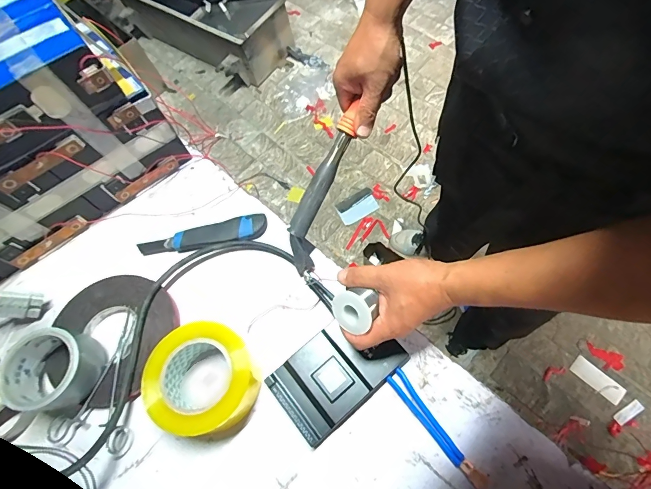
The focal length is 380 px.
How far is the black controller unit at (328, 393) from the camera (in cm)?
48.7
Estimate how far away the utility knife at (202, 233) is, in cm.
57.3
